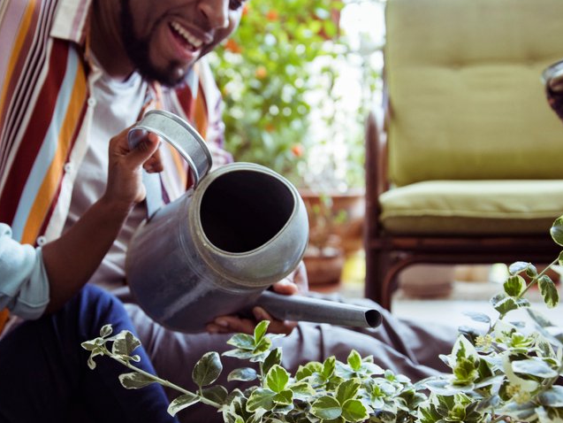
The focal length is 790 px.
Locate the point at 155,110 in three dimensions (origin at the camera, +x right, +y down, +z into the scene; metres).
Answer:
(-0.15, -0.12, 0.94)

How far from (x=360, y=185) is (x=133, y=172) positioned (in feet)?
9.64

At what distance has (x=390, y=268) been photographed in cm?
201

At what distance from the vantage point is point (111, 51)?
59.6 inches

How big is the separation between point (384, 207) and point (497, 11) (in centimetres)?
94

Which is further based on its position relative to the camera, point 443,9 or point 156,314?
point 443,9

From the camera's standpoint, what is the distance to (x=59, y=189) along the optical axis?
132cm

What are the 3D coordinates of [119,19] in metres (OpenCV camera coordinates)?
(-0.30, -0.36, 1.47)

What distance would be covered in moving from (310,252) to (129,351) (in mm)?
2358

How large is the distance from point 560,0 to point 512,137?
1.56 ft

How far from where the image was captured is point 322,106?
360 centimetres

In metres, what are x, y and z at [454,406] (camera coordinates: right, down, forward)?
(0.17, 0.20, 0.80)

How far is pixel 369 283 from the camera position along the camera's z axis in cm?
202

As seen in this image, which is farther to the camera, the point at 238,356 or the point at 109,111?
the point at 109,111

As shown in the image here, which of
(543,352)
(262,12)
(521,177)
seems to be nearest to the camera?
(543,352)

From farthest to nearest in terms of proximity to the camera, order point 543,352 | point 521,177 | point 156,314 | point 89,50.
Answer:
1. point 521,177
2. point 89,50
3. point 156,314
4. point 543,352

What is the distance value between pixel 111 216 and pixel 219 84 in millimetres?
2335

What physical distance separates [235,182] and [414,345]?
52 cm

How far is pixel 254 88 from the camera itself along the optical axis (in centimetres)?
329

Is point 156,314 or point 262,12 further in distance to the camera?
point 262,12

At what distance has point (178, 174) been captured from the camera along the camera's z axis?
157 cm

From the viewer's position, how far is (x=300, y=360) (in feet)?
4.24

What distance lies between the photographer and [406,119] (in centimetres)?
250
